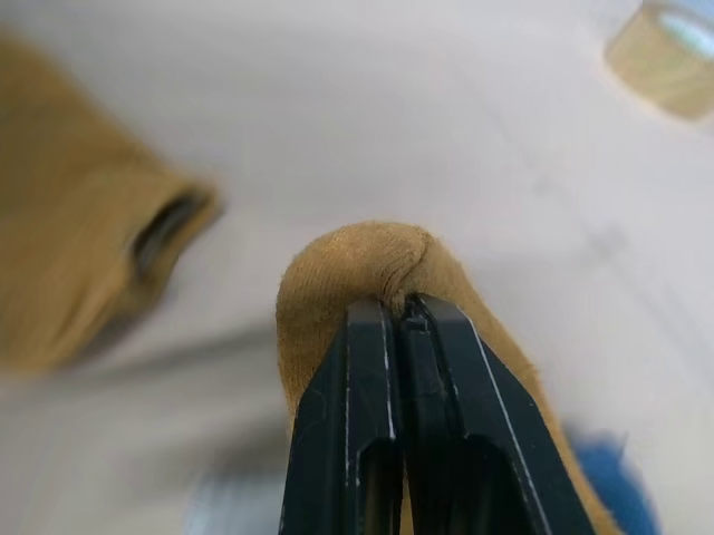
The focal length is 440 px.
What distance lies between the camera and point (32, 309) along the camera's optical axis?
0.439 feet

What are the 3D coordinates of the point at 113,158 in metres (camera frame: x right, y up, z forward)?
(-0.093, 0.042, 0.171)

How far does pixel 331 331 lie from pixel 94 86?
6.75 inches

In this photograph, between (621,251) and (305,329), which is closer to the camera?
(305,329)

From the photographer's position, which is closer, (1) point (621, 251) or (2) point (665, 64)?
(1) point (621, 251)

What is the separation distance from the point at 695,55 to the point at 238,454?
44.1cm

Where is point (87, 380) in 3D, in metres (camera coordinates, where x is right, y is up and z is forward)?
(-0.079, -0.034, 0.131)

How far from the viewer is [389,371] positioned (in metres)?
0.067

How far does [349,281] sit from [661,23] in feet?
1.407

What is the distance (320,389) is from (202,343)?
3.66 inches

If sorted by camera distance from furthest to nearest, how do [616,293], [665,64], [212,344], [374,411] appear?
1. [665,64]
2. [616,293]
3. [212,344]
4. [374,411]

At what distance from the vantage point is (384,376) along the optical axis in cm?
6.6

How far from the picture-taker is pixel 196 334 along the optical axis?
147 mm

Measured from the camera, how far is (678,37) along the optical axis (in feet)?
1.172

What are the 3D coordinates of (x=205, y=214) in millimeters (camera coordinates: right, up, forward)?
(-57, 21, 174)

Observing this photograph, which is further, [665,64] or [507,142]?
[665,64]

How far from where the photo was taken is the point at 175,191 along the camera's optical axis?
0.170 m

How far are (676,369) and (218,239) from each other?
0.728ft

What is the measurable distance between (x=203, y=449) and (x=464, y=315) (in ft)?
0.307

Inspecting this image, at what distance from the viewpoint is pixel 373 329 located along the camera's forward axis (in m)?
0.076

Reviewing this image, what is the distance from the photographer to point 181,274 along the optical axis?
0.157 m

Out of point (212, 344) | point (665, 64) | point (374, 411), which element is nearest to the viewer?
point (374, 411)

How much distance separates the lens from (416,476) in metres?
0.061
